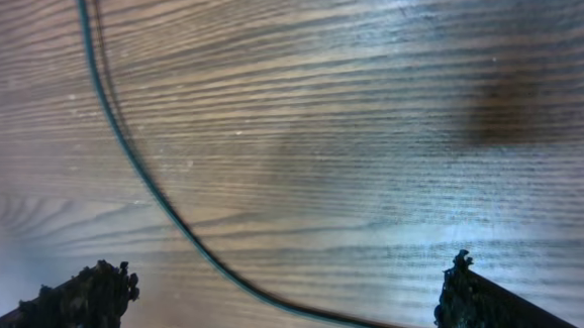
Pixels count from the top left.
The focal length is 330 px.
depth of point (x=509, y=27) 10.5 cm
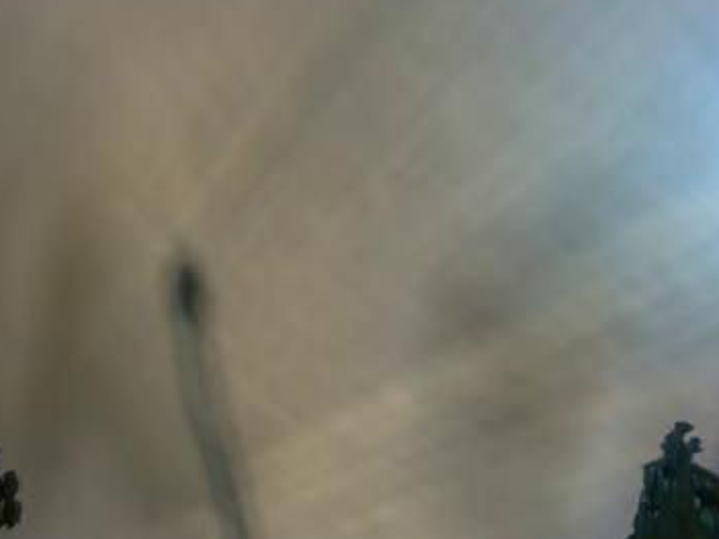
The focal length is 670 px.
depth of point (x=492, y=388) 19.3 cm
